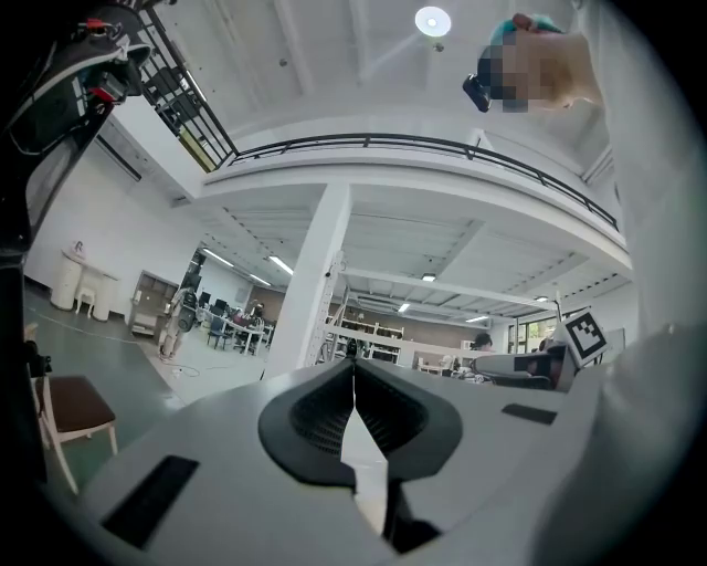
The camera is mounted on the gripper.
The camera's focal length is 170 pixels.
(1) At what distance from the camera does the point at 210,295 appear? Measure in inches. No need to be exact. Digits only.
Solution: 163
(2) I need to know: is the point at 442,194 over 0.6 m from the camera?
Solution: yes
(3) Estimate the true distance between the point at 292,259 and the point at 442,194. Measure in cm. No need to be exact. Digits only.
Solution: 371
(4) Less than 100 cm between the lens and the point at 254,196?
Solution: no
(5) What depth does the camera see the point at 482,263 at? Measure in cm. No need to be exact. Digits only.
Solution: 236
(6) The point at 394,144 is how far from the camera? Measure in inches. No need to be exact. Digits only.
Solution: 72
